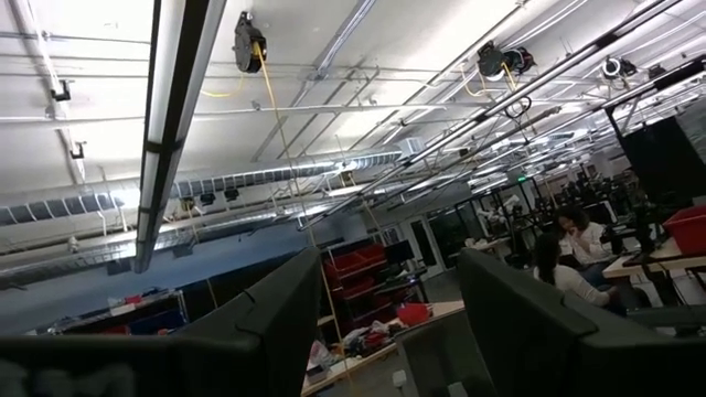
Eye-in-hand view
From the camera's point of view, which is nearer: the spot at (574,104) or the spot at (54,162)?

The spot at (54,162)

From the camera's point of view, which is nearer: the spot at (608,15) or the spot at (494,341)?

The spot at (494,341)

From the camera's point of view, which is nearer: the spot at (515,309) or the spot at (162,329)?

The spot at (515,309)

